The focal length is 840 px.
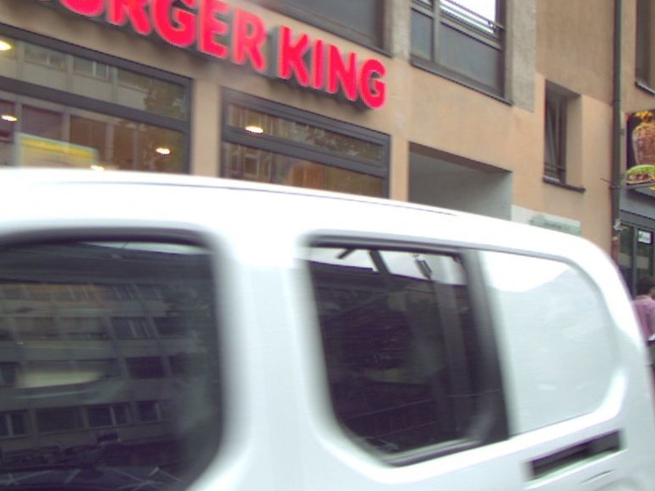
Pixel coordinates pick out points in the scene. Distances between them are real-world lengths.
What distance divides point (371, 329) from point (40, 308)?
1.12 metres

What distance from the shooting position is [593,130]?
11657mm

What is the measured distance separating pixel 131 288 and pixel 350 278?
0.73 metres

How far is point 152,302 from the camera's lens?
4.67 ft

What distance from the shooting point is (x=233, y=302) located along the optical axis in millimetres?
1592

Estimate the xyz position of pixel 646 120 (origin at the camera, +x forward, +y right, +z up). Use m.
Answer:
(12.09, 4.16, 1.57)

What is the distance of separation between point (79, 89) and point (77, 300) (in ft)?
1.20

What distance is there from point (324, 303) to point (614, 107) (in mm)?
11161

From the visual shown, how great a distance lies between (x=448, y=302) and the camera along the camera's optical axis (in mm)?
2185

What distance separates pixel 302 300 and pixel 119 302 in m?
0.50

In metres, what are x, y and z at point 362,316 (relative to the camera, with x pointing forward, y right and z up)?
(1.89, 0.07, -0.15)

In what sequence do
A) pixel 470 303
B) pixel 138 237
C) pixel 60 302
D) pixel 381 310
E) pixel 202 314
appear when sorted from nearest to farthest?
pixel 60 302 → pixel 138 237 → pixel 202 314 → pixel 381 310 → pixel 470 303

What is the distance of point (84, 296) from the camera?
1.38 m

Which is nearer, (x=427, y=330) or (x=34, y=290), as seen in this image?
(x=34, y=290)

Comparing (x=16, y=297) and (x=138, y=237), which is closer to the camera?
(x=16, y=297)

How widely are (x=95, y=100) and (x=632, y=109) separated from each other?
11.9m

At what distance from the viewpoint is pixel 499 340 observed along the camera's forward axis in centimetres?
235

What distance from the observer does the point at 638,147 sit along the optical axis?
1215cm

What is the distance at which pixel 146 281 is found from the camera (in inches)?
55.5

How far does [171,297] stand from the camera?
146cm

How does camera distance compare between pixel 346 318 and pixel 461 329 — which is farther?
pixel 461 329

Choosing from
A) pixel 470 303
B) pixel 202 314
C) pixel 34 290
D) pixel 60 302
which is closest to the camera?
pixel 34 290

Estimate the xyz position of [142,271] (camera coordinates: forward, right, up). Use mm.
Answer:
(1428, -324, -44)
